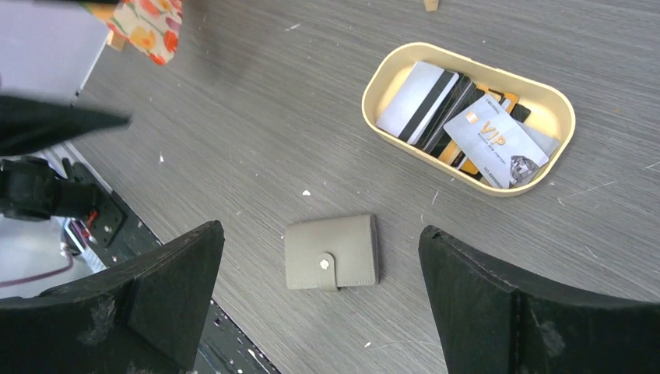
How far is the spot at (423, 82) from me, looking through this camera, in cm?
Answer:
The camera is 35.9 centimetres from the spot at (423, 82).
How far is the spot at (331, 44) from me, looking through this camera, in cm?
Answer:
The camera is 44.1 centimetres from the spot at (331, 44).
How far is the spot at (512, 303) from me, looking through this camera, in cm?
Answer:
The camera is 7.6 centimetres from the spot at (512, 303).
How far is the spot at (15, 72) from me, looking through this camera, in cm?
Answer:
The camera is 67.5 centimetres from the spot at (15, 72).
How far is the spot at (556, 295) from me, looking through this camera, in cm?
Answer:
The camera is 7.0 centimetres from the spot at (556, 295).
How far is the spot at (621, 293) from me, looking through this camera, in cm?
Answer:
The camera is 27.3 centimetres from the spot at (621, 293).
